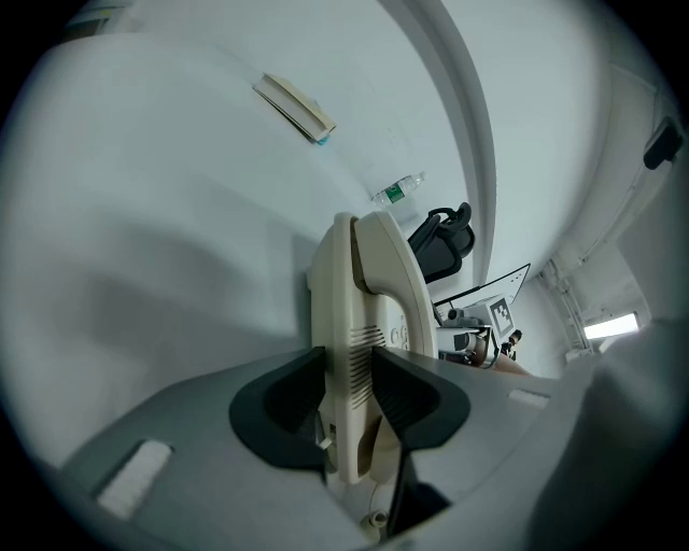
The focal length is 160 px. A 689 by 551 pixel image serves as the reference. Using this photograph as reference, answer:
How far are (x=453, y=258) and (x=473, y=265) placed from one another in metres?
1.263

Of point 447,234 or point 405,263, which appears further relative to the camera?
point 447,234

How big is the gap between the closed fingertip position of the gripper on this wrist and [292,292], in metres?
0.082

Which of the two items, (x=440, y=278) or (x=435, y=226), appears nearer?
(x=435, y=226)

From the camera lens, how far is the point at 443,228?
591mm

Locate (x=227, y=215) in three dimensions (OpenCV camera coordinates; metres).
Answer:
(-0.104, -0.050, 0.120)

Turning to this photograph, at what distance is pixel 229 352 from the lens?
3.43 inches

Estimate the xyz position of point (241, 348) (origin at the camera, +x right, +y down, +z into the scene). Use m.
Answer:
(-0.072, 0.052, 0.095)

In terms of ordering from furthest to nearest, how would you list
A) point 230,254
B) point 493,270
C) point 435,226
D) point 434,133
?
point 493,270
point 434,133
point 435,226
point 230,254

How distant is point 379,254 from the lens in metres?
0.107

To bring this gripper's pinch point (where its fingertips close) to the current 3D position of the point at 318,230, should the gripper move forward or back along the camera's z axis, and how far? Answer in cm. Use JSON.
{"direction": "forward", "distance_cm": 12.5}

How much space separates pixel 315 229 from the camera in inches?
9.11

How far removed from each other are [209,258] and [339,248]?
0.313ft

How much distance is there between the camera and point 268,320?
0.398 feet

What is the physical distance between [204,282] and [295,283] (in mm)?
85

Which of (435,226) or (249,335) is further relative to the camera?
(435,226)

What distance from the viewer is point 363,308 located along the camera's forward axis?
105mm

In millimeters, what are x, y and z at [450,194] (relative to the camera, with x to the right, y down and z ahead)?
(734, -555, 972)

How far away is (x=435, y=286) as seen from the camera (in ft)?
6.341

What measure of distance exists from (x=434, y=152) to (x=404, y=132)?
0.226m

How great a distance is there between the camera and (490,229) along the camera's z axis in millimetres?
1143

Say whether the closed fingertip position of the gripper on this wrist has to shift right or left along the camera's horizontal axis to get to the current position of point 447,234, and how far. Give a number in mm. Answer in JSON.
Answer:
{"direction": "right", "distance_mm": 407}

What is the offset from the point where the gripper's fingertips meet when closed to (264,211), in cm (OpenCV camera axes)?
(-9.7, -12.0, 4.9)

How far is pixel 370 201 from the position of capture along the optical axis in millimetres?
626

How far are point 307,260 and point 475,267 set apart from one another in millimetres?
2226

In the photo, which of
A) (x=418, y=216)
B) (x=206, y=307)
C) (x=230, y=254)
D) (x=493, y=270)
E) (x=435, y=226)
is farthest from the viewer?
(x=493, y=270)

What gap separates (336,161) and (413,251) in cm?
41.1
